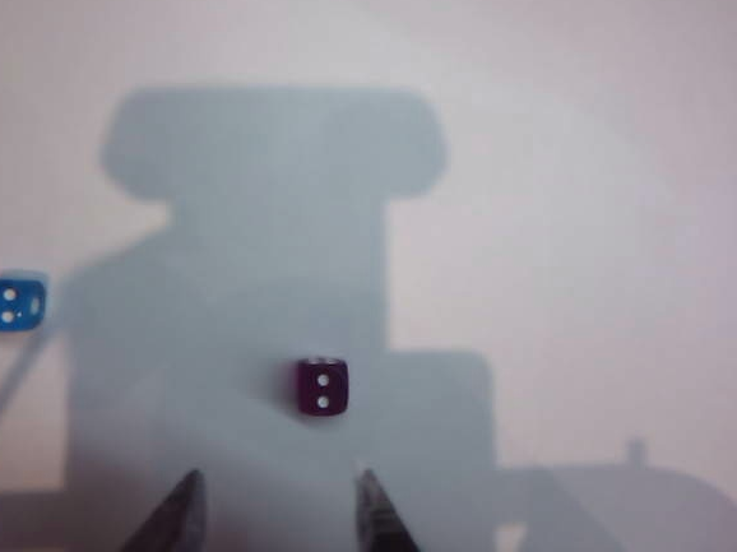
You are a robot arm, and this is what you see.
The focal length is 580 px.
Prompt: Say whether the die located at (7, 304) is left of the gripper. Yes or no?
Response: yes

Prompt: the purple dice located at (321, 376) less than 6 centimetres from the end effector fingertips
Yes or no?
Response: yes

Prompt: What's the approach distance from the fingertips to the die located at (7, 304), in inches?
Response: 1.5 inches more.

